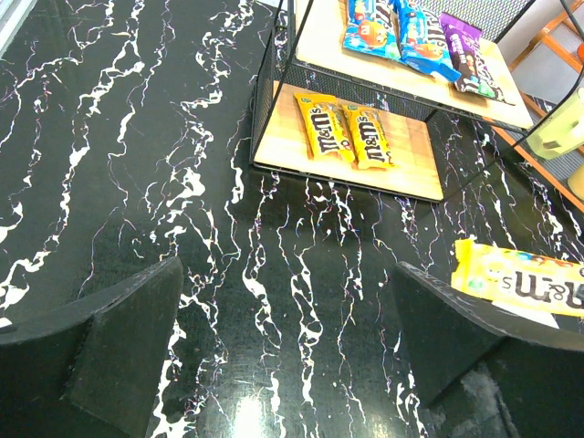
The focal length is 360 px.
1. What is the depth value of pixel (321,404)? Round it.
35 centimeters
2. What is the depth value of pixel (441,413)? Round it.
10 centimeters
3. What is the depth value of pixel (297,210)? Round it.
45 centimeters
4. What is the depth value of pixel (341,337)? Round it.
39 centimeters
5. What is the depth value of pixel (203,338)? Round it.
34 centimeters
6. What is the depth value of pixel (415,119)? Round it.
62 centimeters
